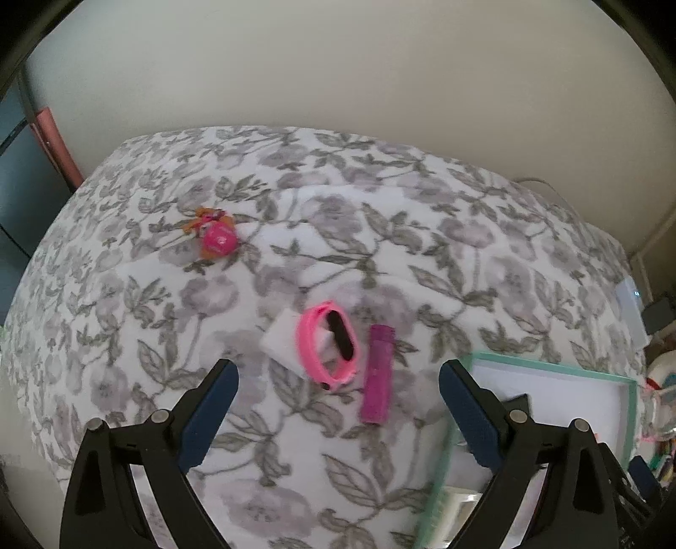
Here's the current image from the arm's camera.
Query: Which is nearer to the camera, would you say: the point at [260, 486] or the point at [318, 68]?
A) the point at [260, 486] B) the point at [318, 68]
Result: A)
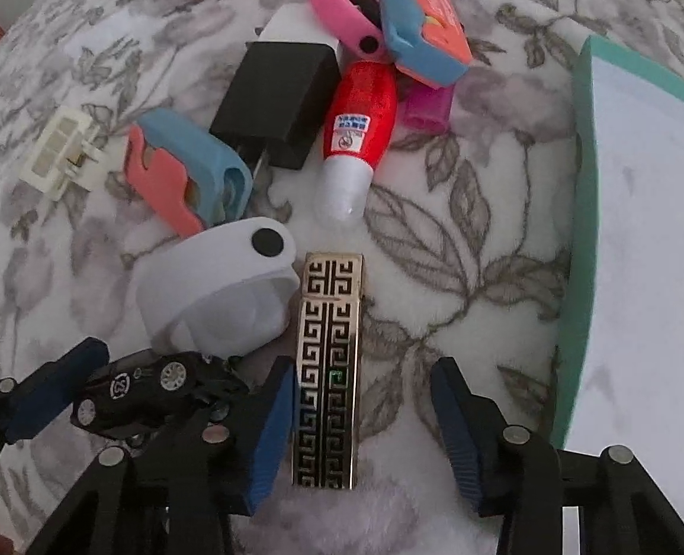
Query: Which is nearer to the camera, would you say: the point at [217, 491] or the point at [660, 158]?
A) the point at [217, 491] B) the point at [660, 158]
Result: A)
